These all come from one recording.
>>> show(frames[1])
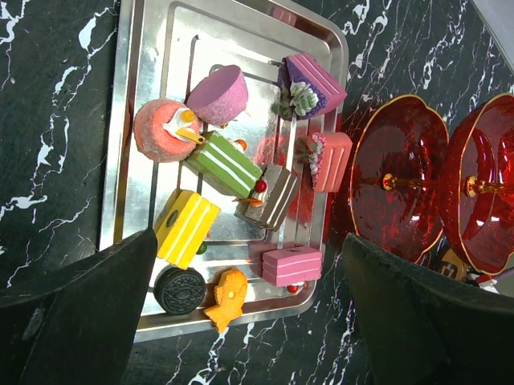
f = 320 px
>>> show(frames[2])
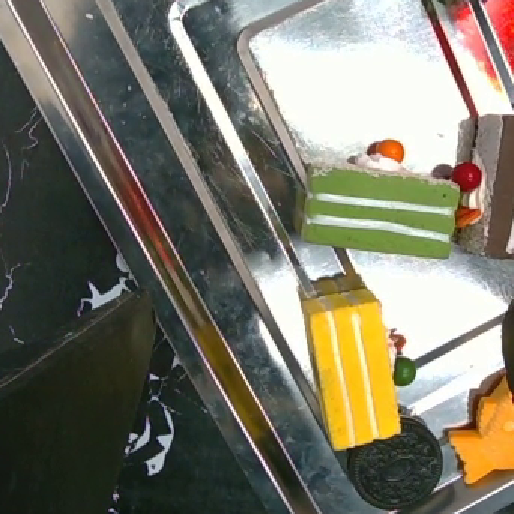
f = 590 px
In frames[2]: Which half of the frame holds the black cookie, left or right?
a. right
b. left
a.
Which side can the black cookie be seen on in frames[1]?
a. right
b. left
b.
